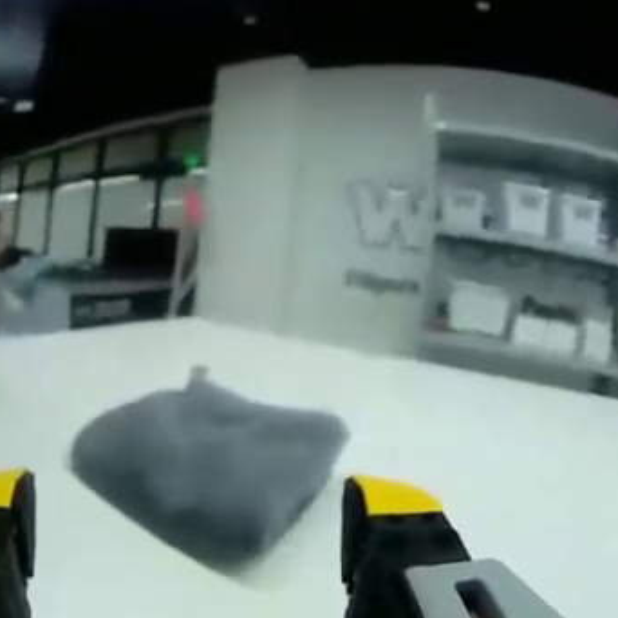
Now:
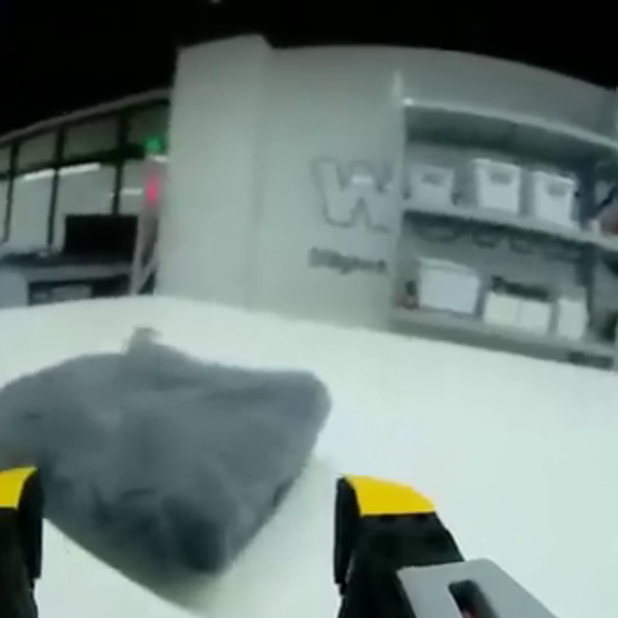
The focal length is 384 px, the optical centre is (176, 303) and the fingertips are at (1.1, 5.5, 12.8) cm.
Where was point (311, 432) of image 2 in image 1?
[330, 462]
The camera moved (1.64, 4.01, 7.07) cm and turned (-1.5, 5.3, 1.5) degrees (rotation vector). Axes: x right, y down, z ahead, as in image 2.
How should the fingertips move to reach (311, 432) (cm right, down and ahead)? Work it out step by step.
Match in image 1: (330, 462)
Lens distortion: too large to triangulate
Depth ≈ 20.4 cm
Right of the camera ≈ 7.8 cm
Down from the camera ≈ 7.5 cm
Offset = (right, down, depth) - fingertips = (7.8, 7.5, 20.4) - (1.1, 5.5, 12.8) = (6.7, 2.0, 7.6) cm
Would closing now pinch that exact spot? no
